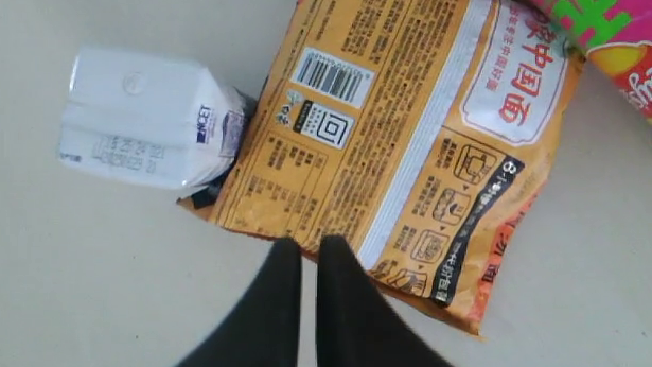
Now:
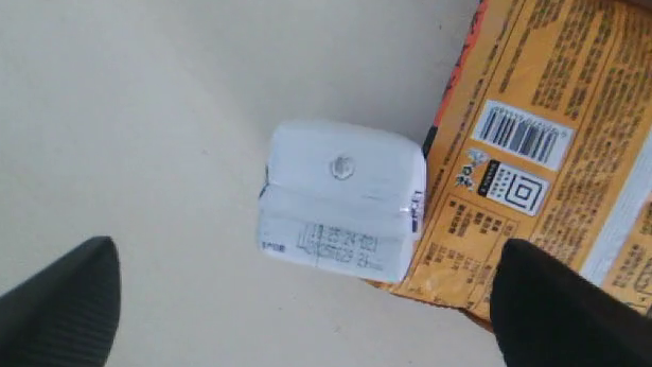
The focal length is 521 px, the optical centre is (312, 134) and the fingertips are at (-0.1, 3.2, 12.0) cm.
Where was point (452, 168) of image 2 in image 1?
[273, 108]
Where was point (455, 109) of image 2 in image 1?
[282, 58]
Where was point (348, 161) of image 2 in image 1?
[140, 78]
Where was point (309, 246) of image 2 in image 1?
[103, 156]
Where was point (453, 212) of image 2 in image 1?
[272, 147]
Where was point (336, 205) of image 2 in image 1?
[128, 117]
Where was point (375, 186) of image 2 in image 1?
[163, 99]
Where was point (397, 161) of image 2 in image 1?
[182, 78]
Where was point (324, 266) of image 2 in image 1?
[118, 175]
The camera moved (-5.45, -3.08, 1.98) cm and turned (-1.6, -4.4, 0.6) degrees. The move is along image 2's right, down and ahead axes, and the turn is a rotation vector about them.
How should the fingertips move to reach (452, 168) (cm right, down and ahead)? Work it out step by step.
Same point in image 1: (273, 108)
Lens distortion: small
With the camera's turn undone = (273, 108) rotated by (1.6, 4.4, -0.6) degrees = (313, 94)
Parallax in x = 313 − 452 = -139 px
Pixels from centre = 313 − 312 = 1 px
Depth = (focal length × move right − pixels from centre × move ahead) ÷ parallax = (521 × (-5.45) − 1 × 1.98) ÷ (-139) = (-2839.45 − 1.98) ÷ (-139) = -2841.43 ÷ (-139) = 20.4 cm
Right of the camera = (x − centre x) × depth ÷ focal length = (452 − 312) × 20.4 ÷ 521 = 5.5 cm
Down from the camera = (y − centre y) × depth ÷ focal length = (168 − 134) × 20.4 ÷ 521 = 1.3 cm
From the fingertips = (right, down, depth) − fingertips = (5.5, 1.3, 20.4) − (-0.1, 3.2, 12.0) = (5.6, -1.9, 8.4) cm
Between the fingers? no
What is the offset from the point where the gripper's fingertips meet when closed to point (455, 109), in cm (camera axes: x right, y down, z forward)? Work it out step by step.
Same point in image 1: (282, 58)
Lens distortion: small
With the camera's turn undone = (282, 58) rotated by (1.6, 4.4, -0.6) degrees = (321, 43)
Parallax in x = 321 − 455 = -134 px
Pixels from centre = 321 − 312 = 9 px
Depth = (focal length × move right − pixels from centre × move ahead) ÷ parallax = (521 × (-5.45) − 9 × 1.98) ÷ (-134) = (-2839.45 − 17.82) ÷ (-134) = -2857.27 ÷ (-134) = 21.3 cm
Right of the camera = (x − centre x) × depth ÷ focal length = (455 − 312) × 21.3 ÷ 521 = 5.8 cm
Down from the camera = (y − centre y) × depth ÷ focal length = (109 − 134) × 21.3 ÷ 521 = -1.0 cm
From the fingertips = (right, down, depth) − fingertips = (5.8, -1.0, 21.3) − (-0.1, 3.2, 12.0) = (5.9, -4.2, 9.3) cm
Between the fingers? no
